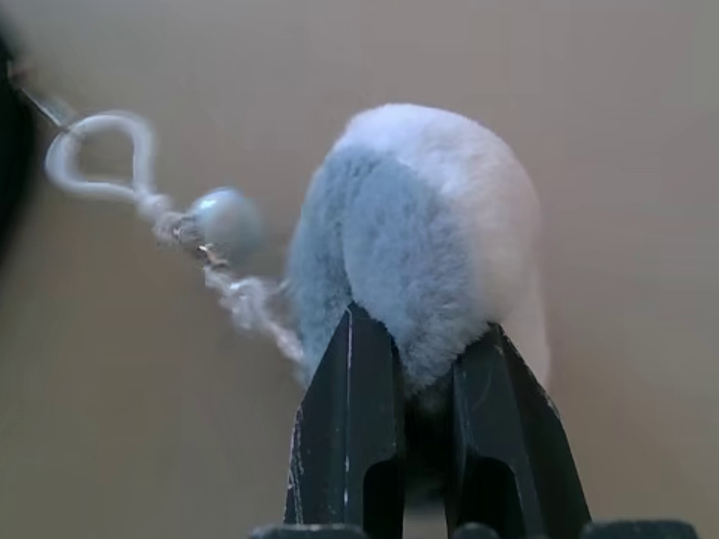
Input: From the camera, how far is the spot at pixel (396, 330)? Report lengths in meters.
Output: The depth of the spot at pixel (396, 330) is 0.101 m.
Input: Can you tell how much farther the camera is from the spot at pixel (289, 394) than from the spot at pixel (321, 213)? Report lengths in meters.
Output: Subtracting the depth of the spot at pixel (321, 213) from that of the spot at pixel (289, 394) gives 0.029 m.
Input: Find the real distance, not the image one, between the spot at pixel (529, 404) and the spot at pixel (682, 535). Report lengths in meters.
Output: The distance from the spot at pixel (529, 404) to the spot at pixel (682, 535) is 0.029 m.
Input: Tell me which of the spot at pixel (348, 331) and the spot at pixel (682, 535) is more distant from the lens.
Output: Ranking the spot at pixel (348, 331) and the spot at pixel (682, 535) by depth, the farther comes out as the spot at pixel (348, 331).
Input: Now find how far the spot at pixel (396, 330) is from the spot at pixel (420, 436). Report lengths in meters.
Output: The spot at pixel (420, 436) and the spot at pixel (396, 330) sit about 0.019 m from each other.
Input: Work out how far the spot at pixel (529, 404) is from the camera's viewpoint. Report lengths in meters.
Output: The distance between the camera and the spot at pixel (529, 404) comes out to 0.087 m.
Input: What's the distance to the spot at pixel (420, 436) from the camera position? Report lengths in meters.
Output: The depth of the spot at pixel (420, 436) is 0.102 m.
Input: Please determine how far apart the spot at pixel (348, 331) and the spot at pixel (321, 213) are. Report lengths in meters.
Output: The vector from the spot at pixel (348, 331) to the spot at pixel (321, 213) has a length of 0.029 m.
